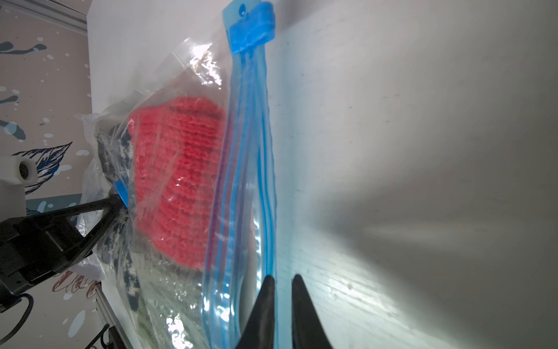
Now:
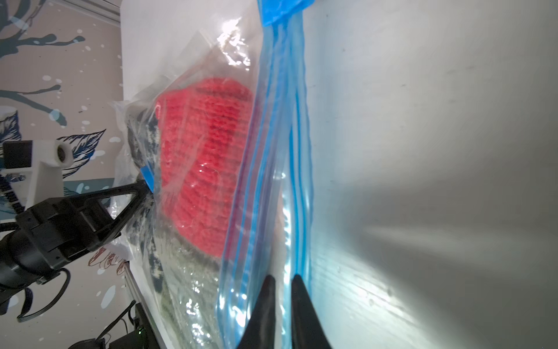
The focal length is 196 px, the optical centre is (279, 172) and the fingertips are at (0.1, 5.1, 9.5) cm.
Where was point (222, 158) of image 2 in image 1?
[196, 173]
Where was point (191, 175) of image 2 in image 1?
[167, 190]
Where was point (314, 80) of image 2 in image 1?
[278, 99]
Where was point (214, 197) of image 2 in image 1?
[190, 210]
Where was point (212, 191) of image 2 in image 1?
[188, 204]
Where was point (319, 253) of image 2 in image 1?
[290, 256]
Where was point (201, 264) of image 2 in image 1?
[182, 274]
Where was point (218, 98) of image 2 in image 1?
[191, 116]
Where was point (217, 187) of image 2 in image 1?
[193, 200]
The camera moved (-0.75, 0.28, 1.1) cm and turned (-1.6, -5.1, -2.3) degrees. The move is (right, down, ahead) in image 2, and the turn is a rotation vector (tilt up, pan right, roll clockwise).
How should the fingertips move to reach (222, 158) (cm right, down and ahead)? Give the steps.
Match in image 1: (196, 173)
Lens distortion: small
Without the rotation = (196, 173) rotated by (1.6, 5.1, 2.3) degrees = (216, 165)
Disparity in y = 165 − 158 = 7 px, too small to triangulate
Estimated depth ≈ 12.8 cm
Right of the camera = (x − centre x) × depth ÷ focal length = (222 − 279) × 12.8 ÷ 196 = -3.7 cm
Down from the camera = (y − centre y) × depth ÷ focal length = (158 − 172) × 12.8 ÷ 196 = -0.9 cm
From the fingertips = (right, down, depth) − fingertips = (-3.7, -0.9, 12.8) − (0.1, 5.1, 9.5) = (-3.8, -6.0, 3.3) cm
If I closed now, would that point be between the fingertips? no
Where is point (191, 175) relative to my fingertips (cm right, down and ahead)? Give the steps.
Match in image 1: (167, 190)
Lens distortion: small
Without the rotation = (167, 190) rotated by (1.6, 5.1, 2.3) degrees = (189, 180)
Disparity in y = 180 − 175 = 5 px, too small to triangulate
Estimated depth ≈ 14.5 cm
Right of the camera = (x − centre x) × depth ÷ focal length = (191 − 279) × 14.5 ÷ 196 = -6.5 cm
Down from the camera = (y − centre y) × depth ÷ focal length = (175 − 172) × 14.5 ÷ 196 = 0.2 cm
From the fingertips = (right, down, depth) − fingertips = (-6.5, 0.2, 14.5) − (0.1, 5.1, 9.5) = (-6.6, -4.9, 5.0) cm
If I closed now, would that point be between the fingertips? no
